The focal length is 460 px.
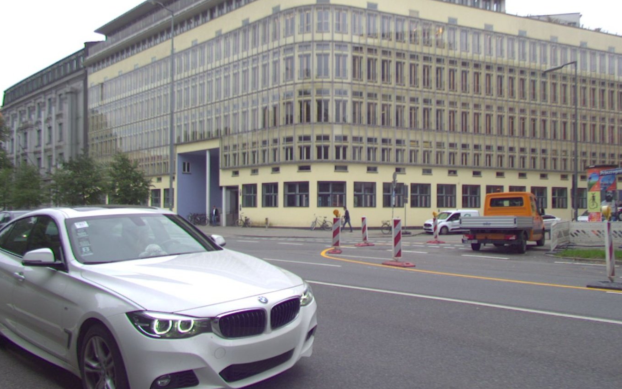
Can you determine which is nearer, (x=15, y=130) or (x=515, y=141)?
(x=515, y=141)

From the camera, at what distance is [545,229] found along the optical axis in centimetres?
2024

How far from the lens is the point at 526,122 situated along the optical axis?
134 feet

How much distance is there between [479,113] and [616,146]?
16652 millimetres

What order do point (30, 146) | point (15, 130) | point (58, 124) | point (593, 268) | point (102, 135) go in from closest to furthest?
1. point (593, 268)
2. point (102, 135)
3. point (58, 124)
4. point (30, 146)
5. point (15, 130)

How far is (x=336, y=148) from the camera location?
3469 cm

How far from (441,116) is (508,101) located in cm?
670

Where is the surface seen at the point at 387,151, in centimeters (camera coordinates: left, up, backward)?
(-601, 325, -3561)

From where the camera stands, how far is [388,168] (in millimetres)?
35908

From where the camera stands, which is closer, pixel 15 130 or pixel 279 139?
pixel 279 139

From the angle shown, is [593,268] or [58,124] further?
[58,124]

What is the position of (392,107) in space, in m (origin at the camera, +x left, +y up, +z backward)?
(-6.52, 6.69, -36.22)

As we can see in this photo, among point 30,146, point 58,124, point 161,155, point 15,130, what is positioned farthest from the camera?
point 15,130

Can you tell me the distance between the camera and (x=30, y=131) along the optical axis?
2872 inches

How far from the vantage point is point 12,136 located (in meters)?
80.4

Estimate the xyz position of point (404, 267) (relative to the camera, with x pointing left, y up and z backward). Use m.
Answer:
(-2.47, -1.85, -11.93)

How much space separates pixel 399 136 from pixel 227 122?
589 inches

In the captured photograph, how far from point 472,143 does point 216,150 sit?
73.7ft

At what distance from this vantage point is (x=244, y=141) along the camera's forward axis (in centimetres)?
3895

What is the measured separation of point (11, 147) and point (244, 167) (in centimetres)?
6336

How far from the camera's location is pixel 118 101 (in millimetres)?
54378

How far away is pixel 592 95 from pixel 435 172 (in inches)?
768

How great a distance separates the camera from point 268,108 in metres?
36.8
